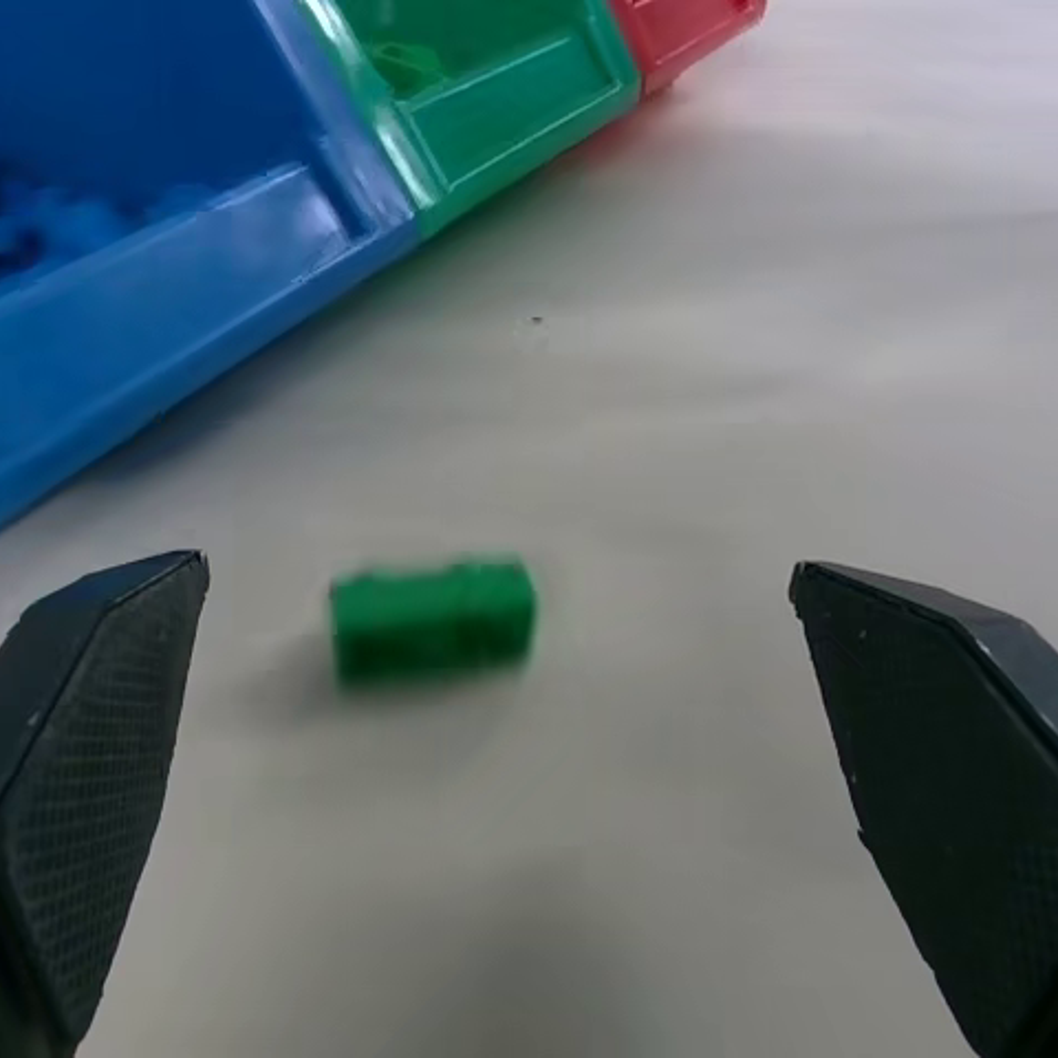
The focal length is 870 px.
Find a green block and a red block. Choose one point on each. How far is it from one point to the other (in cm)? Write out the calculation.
Green block: at (466, 616), depth ~ 13.5 cm
Red block: at (671, 34), depth ~ 28.0 cm
Difference across the image ~ 18.9 cm
Depth difference = 28.0 - 13.5 = 14.5 cm
Total distance = sqrt(difference across the image**2 + depth difference**2) = sqrt(18.9**2 + 14.5**2) = 23.8 cm
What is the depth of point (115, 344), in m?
0.144
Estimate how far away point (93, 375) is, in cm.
14.1
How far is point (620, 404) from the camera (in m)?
0.194
